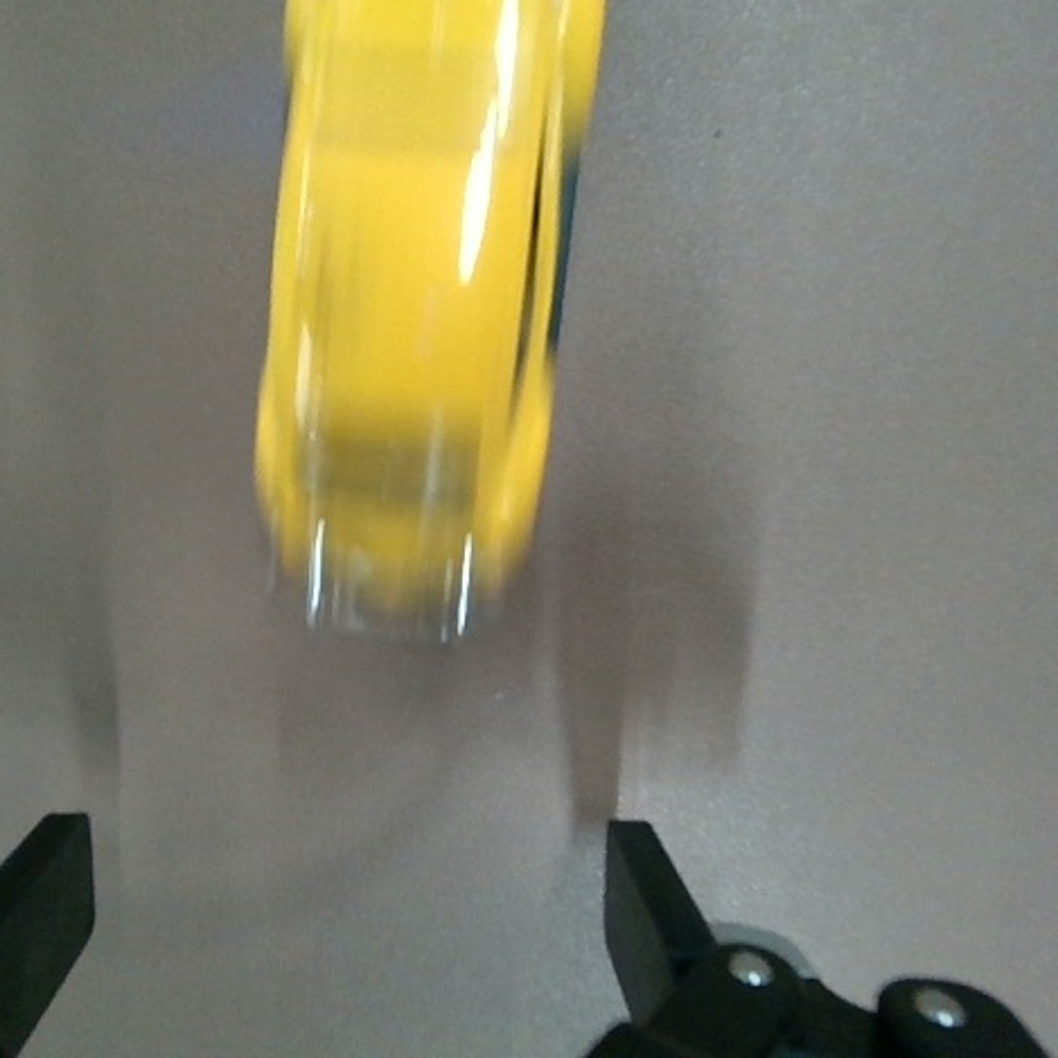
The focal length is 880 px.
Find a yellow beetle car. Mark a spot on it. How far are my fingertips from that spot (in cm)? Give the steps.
Where the fingertips would meet: at (356, 838), depth ≈ 16.4 cm
Yellow beetle car: at (441, 89), depth ≈ 10.1 cm
Forward = object depth - fingertip depth = 10.1 - 16.4 = -6.3 cm
Right of the fingertips ≈ 1.4 cm
Down from the fingertips ≈ -11.0 cm
Distance = sqrt(forward^2 + right^2 + down^2) = sqrt((-6.3)^2 + 1.4^2 + (-11.0)^2) = 12.8 cm
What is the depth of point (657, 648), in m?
0.151
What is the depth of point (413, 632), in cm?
15.5
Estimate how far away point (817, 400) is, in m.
0.143
